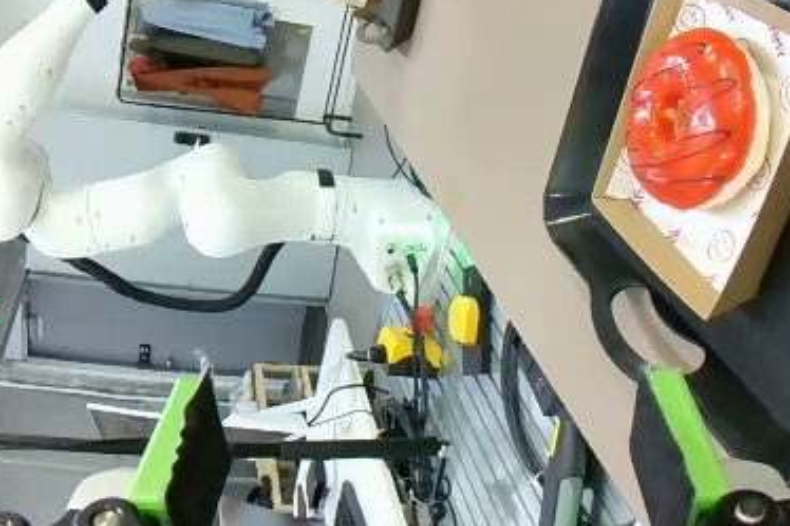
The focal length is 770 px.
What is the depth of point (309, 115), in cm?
479.2
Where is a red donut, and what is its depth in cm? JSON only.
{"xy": [693, 123], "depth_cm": 35.6}
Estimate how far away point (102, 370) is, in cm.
460.1
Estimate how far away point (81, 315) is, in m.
4.762
